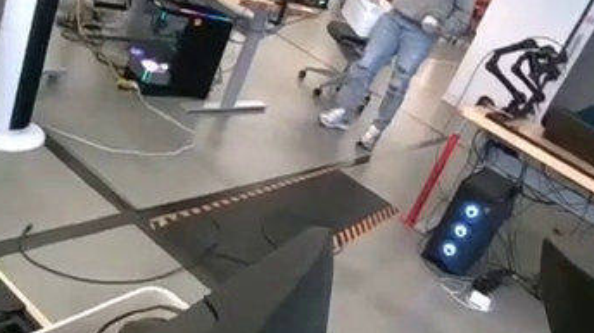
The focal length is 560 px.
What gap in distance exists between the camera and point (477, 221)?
8.124ft

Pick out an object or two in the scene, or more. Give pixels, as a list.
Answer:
- person [411,6]

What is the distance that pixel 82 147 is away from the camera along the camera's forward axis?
2.406m

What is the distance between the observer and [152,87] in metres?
3.105

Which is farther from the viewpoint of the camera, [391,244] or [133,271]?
[391,244]

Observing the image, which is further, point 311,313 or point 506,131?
point 506,131

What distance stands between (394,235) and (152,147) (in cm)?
121.3

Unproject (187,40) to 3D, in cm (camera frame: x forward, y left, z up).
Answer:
(305.4, 56.5, 66.9)

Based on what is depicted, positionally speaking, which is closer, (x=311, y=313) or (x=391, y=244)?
(x=311, y=313)

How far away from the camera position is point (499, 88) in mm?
2930

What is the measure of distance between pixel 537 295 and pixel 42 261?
7.216 ft

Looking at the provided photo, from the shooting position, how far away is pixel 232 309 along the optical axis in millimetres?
72

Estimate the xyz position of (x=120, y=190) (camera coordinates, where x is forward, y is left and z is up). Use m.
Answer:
(2.232, 0.662, -0.092)

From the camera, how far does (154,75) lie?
3.068m

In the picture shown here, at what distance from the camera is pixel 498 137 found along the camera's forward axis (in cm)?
258.1

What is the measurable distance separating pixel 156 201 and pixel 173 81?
3.513ft

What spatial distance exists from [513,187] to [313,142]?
1.235 m

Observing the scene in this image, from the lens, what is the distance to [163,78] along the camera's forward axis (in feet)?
10.176
